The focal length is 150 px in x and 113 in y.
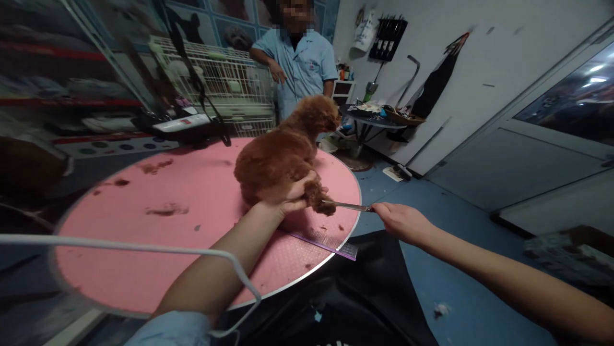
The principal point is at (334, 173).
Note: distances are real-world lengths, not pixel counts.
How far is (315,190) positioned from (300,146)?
0.175 meters

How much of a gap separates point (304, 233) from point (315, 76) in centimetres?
137.4

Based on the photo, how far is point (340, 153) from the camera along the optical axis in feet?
6.690

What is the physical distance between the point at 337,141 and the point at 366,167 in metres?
0.650

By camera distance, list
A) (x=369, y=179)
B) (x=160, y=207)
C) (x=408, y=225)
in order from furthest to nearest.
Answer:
1. (x=369, y=179)
2. (x=160, y=207)
3. (x=408, y=225)

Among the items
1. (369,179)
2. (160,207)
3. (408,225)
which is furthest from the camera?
(369,179)

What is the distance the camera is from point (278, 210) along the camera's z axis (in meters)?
0.275

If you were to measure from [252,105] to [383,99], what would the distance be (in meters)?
1.242

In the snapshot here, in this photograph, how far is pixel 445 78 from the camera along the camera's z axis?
128.3 centimetres

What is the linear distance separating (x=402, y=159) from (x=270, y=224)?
6.335ft

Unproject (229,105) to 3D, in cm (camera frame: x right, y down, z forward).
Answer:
(-85.8, -73.8, 123.7)

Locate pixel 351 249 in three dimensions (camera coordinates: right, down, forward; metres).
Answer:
(0.040, 0.241, 0.367)

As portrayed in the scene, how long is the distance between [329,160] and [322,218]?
1.098 feet

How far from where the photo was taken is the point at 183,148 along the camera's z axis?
59.4cm

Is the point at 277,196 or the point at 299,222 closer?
the point at 277,196

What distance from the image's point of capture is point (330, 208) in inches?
10.68

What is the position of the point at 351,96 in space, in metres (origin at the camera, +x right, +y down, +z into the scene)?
(0.219, -1.341, 1.978)

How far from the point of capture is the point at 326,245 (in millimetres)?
374

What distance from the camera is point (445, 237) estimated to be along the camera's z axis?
0.249m

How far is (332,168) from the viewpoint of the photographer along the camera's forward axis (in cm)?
61.6

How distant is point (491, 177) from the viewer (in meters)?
1.556

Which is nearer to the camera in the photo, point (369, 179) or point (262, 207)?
point (262, 207)

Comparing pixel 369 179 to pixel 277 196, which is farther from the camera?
pixel 369 179
